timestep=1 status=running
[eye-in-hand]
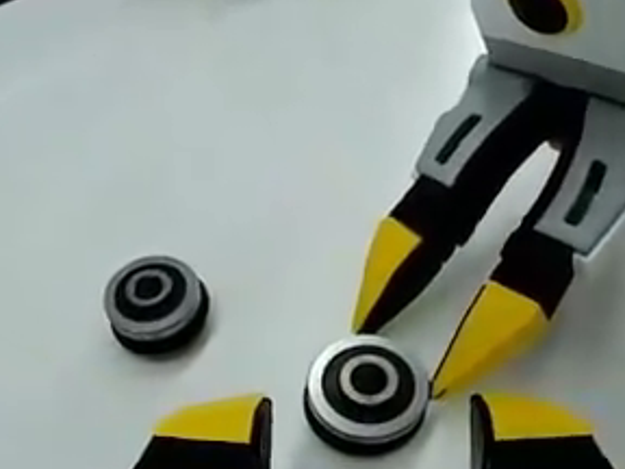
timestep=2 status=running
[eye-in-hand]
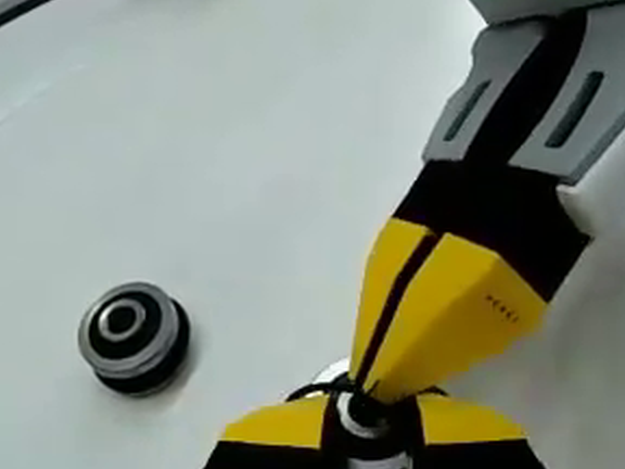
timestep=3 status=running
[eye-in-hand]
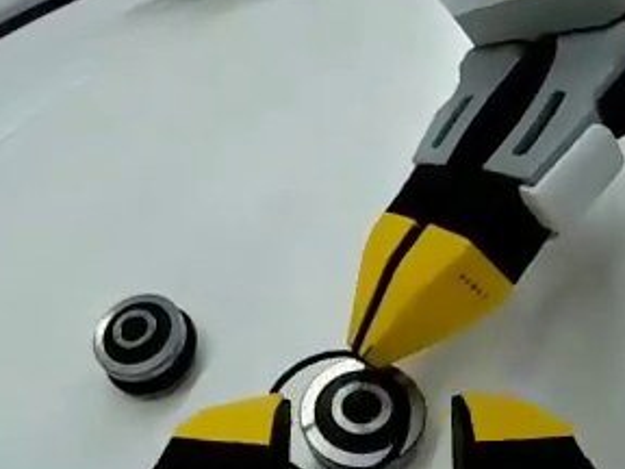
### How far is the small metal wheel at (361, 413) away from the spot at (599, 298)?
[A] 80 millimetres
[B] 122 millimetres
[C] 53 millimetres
B

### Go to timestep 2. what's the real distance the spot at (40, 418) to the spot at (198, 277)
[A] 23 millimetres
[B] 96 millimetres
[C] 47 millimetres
B

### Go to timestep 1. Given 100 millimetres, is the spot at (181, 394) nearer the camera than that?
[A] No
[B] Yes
A

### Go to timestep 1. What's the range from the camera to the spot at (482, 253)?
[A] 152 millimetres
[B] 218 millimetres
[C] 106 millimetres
B

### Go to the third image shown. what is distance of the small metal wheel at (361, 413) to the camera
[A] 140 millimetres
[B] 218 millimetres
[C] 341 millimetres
A

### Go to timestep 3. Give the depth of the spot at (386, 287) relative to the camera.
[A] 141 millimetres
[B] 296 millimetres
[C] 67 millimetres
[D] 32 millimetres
A

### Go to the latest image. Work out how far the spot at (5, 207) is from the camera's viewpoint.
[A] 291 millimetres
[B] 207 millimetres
A

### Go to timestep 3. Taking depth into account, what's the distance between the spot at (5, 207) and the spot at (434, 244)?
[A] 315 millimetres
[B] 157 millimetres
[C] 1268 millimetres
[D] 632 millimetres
A

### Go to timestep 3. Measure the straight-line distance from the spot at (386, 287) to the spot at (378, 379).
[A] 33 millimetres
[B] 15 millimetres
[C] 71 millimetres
A

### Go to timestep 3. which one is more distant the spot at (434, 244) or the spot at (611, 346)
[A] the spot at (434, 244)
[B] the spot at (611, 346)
B

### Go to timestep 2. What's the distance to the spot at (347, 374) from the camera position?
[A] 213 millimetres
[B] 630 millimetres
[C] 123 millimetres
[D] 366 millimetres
C

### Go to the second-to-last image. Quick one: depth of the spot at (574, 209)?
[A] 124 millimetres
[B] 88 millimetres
B

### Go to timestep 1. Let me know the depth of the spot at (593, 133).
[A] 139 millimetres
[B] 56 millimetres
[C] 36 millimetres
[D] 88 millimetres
A

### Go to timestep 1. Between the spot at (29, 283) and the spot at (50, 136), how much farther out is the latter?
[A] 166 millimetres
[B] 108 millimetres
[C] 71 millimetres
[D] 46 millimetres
B

